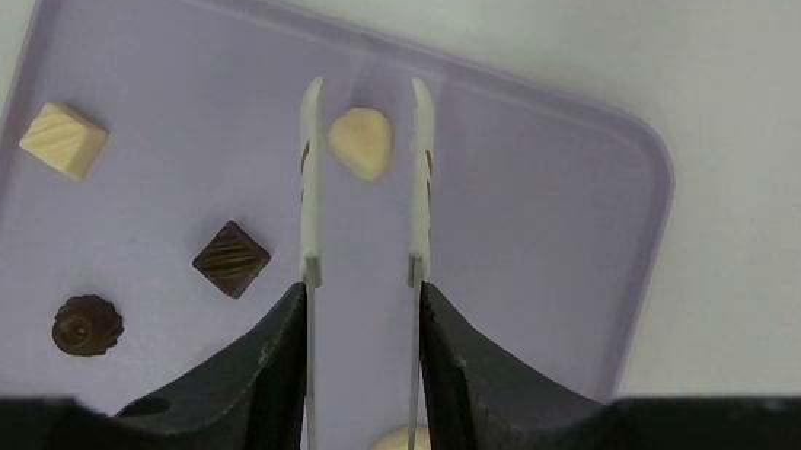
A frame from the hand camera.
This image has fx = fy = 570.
If someone crossed the cream square near <63, 140> over to the gripper's opposite side, would it move left or right as seen by the camera?
=> right
Splitting the picture with one vertical line so the dark square near <230, 259> and the cream square near <63, 140> land on different sides, which side gets the cream square near <63, 140>: left or right?
=> left
